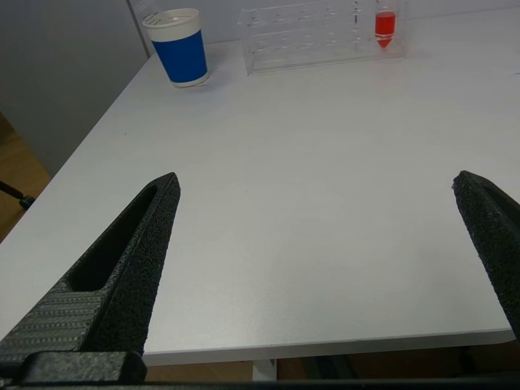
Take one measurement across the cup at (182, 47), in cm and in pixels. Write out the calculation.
Actual size ~ 6.7 cm
Endpoints: (156, 51), (203, 44)
Size in the image = sqrt((203 - 156)**2 + (51 - 44)**2) = 48 px
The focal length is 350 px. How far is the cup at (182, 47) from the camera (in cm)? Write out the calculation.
Distance from the camera = focal length * actual size / size in the image = 350 * 6.7 / 48 = 48.9 cm
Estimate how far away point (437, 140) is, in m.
0.35
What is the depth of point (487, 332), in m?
0.21
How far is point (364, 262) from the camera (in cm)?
25.3
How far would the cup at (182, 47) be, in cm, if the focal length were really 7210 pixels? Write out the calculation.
Distance from the camera = focal length * actual size / size in the image = 7210 * 6.7 / 48 = 1006.4 cm
